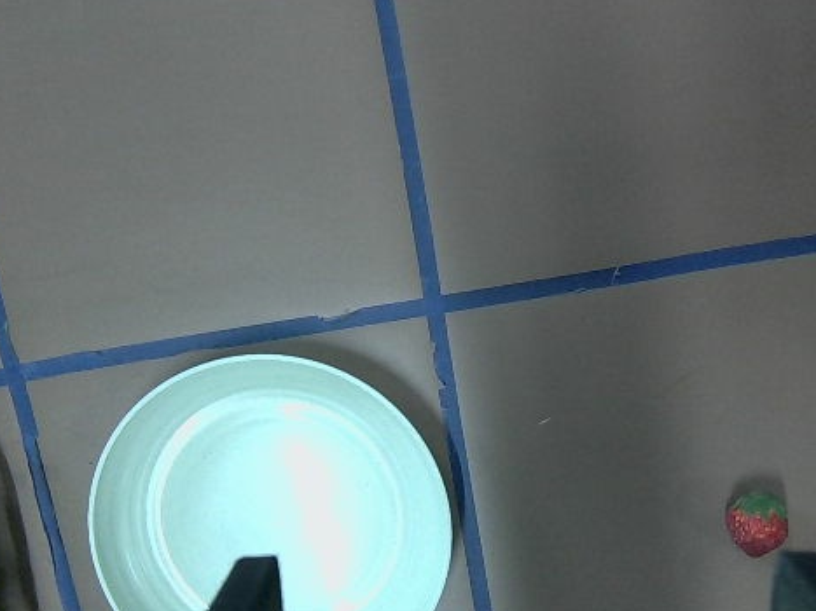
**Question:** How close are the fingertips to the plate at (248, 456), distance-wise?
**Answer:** 12.8 in

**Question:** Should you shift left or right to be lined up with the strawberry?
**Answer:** right

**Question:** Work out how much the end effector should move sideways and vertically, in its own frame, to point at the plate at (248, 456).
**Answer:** left: 5.5 in; down: 2.6 in

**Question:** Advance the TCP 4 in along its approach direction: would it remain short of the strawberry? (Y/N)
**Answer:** Y

